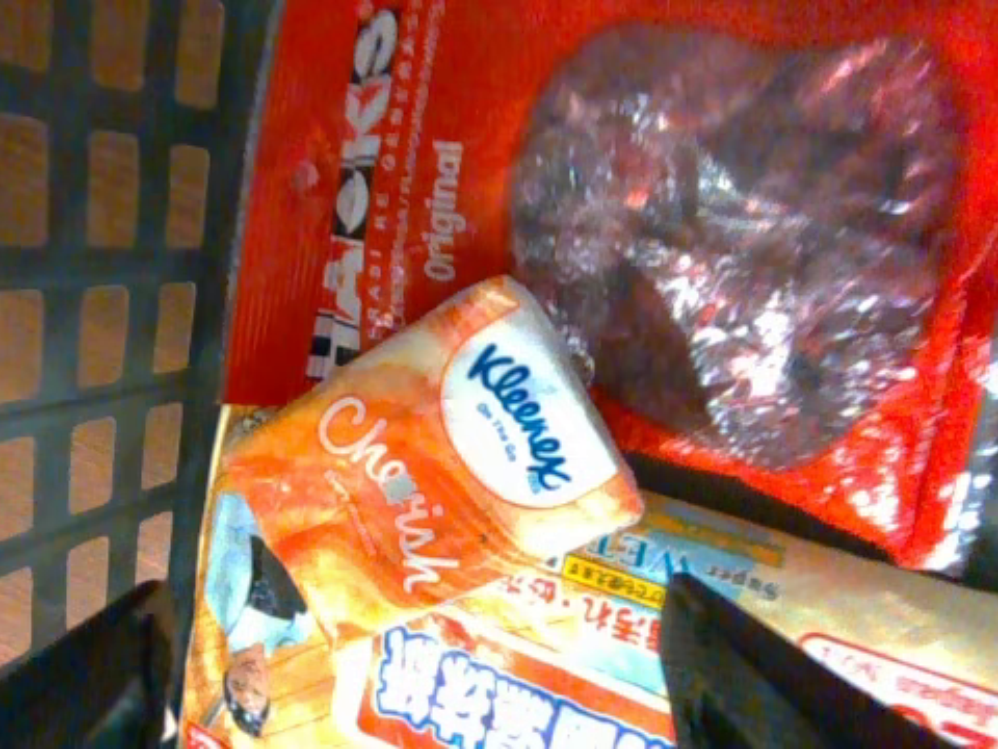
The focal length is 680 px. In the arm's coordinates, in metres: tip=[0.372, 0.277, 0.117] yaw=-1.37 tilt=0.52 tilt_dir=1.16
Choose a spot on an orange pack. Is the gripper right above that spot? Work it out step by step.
Orange pack: pixel (435, 471)
Going straight down, the gripper lands at: (509, 515)
Error right in the image ≈ -0.016 m
Error up in the image ≈ 0.007 m
Image right, in the arm's axes = (cos(yaw), sin(yaw)) = (cos(-1.37), sin(-1.37)) = (0.199, -0.980)
Image up, in the arm's axes = (-sin(yaw), cos(yaw)) = (0.980, 0.199)
Move = error right × image right + error up × image up = -0.016 × (0.199, -0.980) + 0.007 × (0.980, 0.199) = (0.004, 0.017) m
Goal = tip + move = (0.372, 0.277) + (0.004, 0.017) = (0.376, 0.294) m
Length of the move = √(0.004² + 0.017²) = 0.017 m
Lined up (within 0.02 m)? 0.017 < 0.02, so yes
